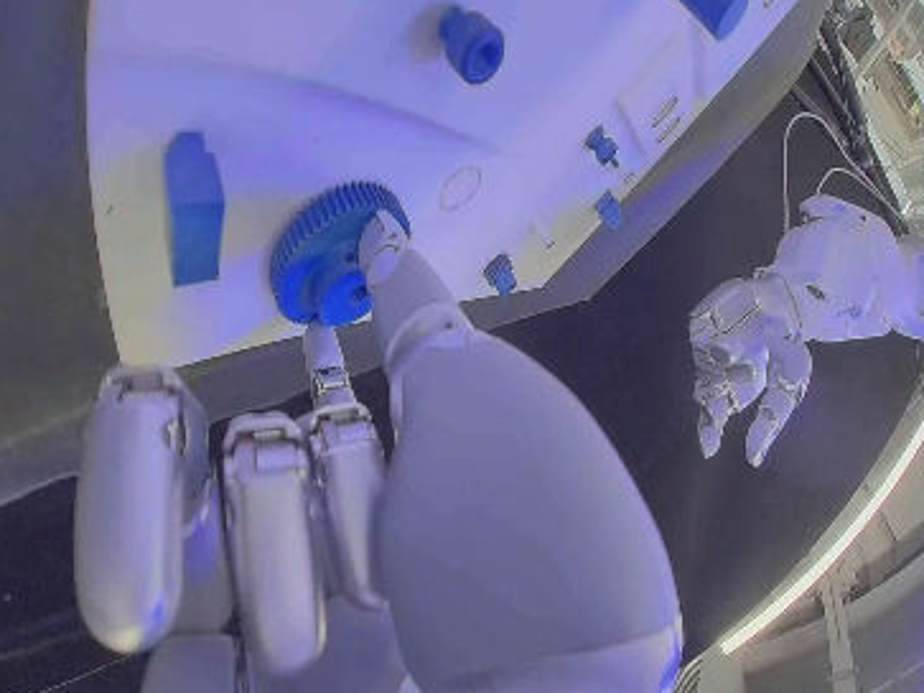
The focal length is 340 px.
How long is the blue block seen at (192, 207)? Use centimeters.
Around 3.2 centimeters long.
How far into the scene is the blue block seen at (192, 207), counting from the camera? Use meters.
I'd say 0.059 meters.
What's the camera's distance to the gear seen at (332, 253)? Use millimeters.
Looks like 119 millimeters.
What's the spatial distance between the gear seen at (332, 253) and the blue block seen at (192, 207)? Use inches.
It comes to 2.5 inches.
